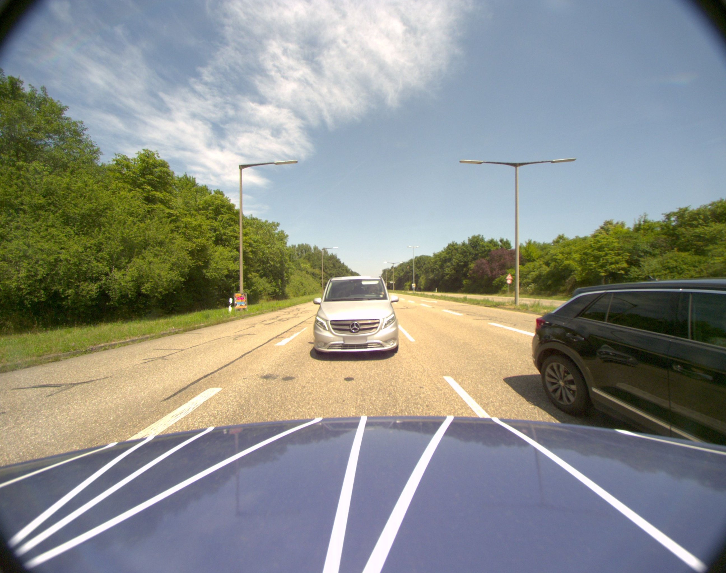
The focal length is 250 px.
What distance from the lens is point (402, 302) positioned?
25.6 meters

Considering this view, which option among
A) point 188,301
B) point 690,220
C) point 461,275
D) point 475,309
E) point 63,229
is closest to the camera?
point 63,229

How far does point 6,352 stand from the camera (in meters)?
6.30

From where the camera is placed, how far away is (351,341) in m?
5.07

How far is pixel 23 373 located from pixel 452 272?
6539 centimetres

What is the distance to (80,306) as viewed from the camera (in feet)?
37.6

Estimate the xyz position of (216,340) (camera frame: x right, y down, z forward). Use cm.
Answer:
(-487, 170, 842)

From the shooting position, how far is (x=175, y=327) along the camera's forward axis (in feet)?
32.1

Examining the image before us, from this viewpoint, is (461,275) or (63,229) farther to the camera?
(461,275)

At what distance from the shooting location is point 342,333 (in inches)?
201

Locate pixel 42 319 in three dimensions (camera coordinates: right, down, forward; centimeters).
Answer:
(-1349, 128, 1068)

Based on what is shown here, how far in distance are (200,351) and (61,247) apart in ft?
26.3

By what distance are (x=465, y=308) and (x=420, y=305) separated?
13.4 ft

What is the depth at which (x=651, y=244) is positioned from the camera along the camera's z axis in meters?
24.0

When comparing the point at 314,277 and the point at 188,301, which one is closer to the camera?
the point at 188,301

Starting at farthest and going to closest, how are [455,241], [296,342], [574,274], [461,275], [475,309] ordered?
[455,241], [461,275], [574,274], [475,309], [296,342]

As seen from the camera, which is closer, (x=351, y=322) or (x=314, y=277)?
(x=351, y=322)

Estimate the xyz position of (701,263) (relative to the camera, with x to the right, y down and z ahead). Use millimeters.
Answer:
(25981, -1970, 19674)

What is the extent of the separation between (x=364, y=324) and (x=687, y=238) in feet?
107

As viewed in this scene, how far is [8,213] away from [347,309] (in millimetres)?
13420

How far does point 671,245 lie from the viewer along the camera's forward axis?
74.7 ft

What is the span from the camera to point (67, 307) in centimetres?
966

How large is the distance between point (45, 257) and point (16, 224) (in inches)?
61.2
